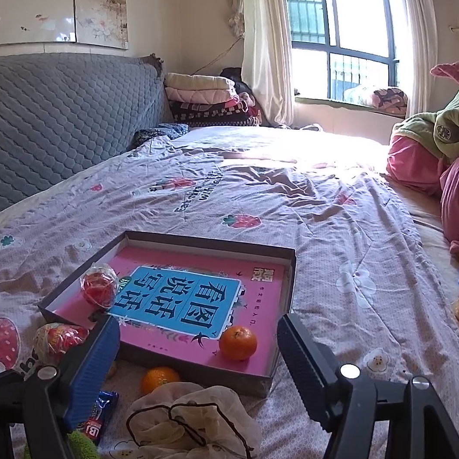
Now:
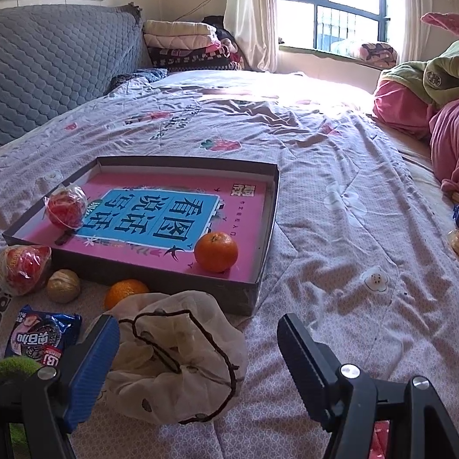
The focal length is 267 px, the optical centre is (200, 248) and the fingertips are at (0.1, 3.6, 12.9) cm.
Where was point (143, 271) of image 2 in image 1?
[175, 361]
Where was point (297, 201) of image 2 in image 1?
[312, 285]
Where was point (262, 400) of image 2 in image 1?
out of view
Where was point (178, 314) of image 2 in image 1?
[207, 405]
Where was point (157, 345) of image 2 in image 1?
[188, 426]
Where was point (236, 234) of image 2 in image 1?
[255, 322]
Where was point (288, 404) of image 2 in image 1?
out of view
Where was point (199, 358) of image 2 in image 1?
[223, 440]
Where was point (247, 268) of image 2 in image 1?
[264, 356]
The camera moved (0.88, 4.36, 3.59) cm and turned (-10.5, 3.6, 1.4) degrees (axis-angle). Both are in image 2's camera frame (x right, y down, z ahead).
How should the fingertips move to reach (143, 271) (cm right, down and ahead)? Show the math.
Match in image 1: (175, 361)
Lens distortion: too large to triangulate
Estimated depth ≈ 20.8 cm
Right of the camera = (x − centre x) × depth / focal length = (143 − 200) × 20.8 / 267 = -4.4 cm
Down from the camera = (y − centre y) × depth / focal length = (271 − 248) × 20.8 / 267 = 1.8 cm
Offset = (right, down, depth) − fingertips = (-4.4, 1.8, 20.8) − (0.1, 3.6, 12.9) = (-4.5, -1.8, 7.9) cm
Would closing now pinch that exact spot? no
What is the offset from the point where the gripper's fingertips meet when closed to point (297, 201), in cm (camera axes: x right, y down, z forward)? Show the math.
Match in image 1: (312, 285)
Lens distortion: too large to triangulate
Estimated depth ≈ 33.0 cm
Right of the camera ≈ 12.7 cm
Down from the camera ≈ -6.1 cm
Offset = (right, down, depth) − fingertips = (12.7, -6.1, 33.0) − (0.1, 3.6, 12.9) = (12.6, -9.7, 20.1) cm
Would closing now pinch that exact spot? no
